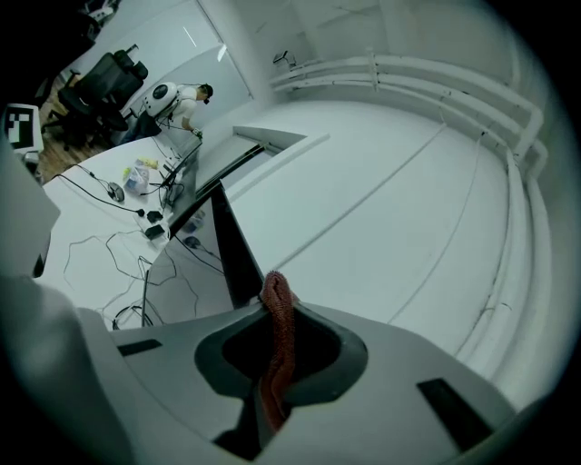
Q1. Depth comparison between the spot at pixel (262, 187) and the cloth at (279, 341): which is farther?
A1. The spot at pixel (262, 187) is further away.

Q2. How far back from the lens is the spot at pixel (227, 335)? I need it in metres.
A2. Looks like 0.057 metres.

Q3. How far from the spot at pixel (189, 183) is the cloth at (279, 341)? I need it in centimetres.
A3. 116.1 centimetres or so.

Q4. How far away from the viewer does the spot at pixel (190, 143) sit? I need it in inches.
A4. The spot at pixel (190, 143) sits about 70.4 inches away.

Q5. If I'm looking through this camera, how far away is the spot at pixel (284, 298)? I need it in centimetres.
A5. Close to 9.2 centimetres.

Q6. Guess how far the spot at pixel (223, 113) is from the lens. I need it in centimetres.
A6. That's 181.8 centimetres.

